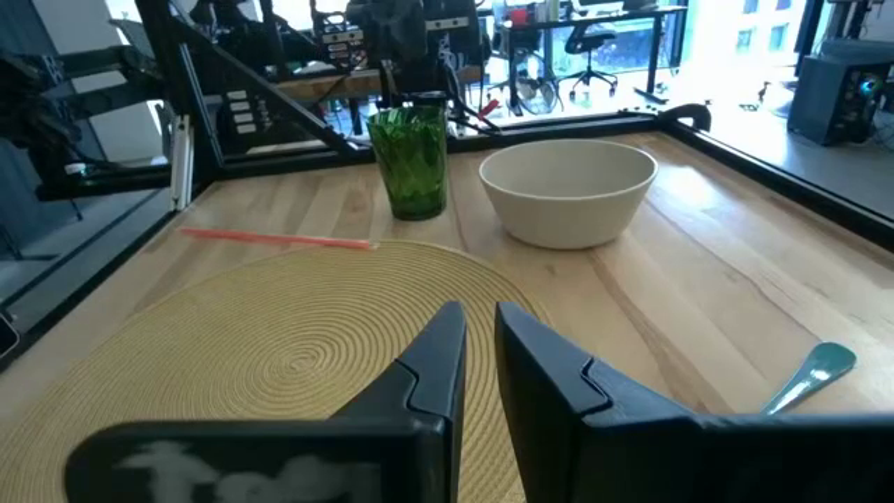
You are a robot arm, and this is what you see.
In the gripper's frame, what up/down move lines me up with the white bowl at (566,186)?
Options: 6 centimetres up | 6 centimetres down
6 centimetres down

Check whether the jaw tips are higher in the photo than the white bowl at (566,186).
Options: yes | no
no

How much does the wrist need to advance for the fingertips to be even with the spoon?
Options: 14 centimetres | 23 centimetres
14 centimetres

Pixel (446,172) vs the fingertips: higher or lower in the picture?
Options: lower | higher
higher

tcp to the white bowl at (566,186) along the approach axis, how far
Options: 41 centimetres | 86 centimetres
41 centimetres

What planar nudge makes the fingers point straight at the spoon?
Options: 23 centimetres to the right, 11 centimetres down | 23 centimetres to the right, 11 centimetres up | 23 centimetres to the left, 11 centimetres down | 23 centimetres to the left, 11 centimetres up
23 centimetres to the right, 11 centimetres down

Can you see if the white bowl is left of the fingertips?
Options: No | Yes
No

